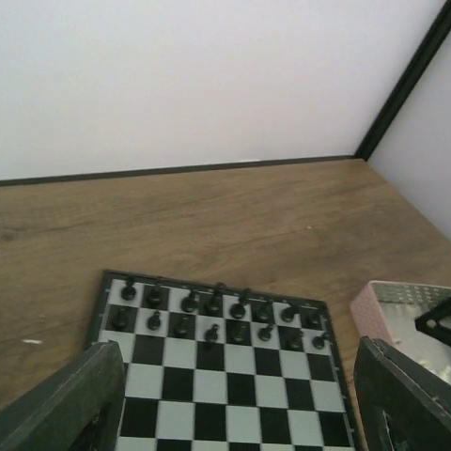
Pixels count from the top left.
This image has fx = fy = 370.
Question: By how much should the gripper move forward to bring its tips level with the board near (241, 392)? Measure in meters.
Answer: roughly 0.188 meters

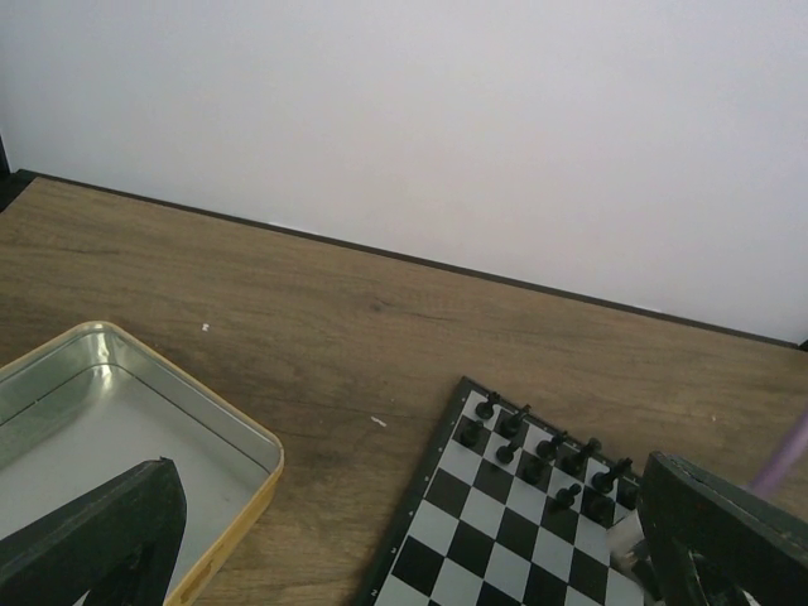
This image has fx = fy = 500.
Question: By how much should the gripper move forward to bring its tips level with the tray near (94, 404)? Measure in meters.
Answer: roughly 0.238 meters

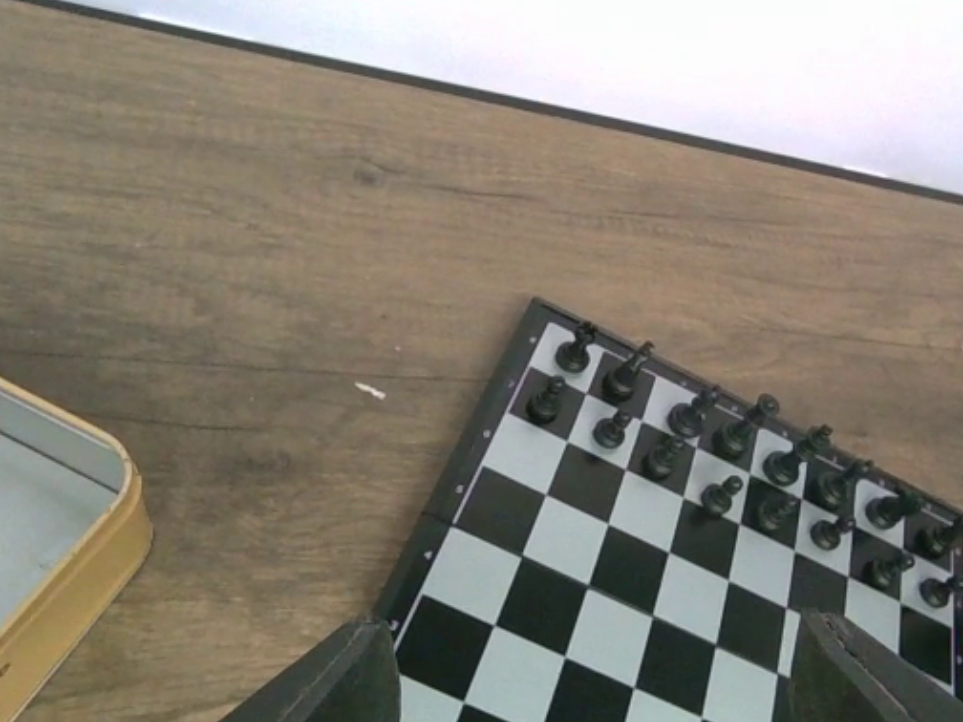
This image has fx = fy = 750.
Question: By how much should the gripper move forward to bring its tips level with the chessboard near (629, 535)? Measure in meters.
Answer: roughly 0.212 meters

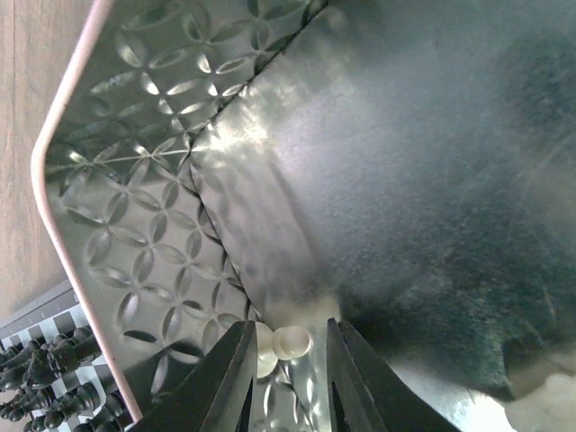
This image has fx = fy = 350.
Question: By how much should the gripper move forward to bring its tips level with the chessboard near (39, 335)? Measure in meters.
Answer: roughly 0.101 meters

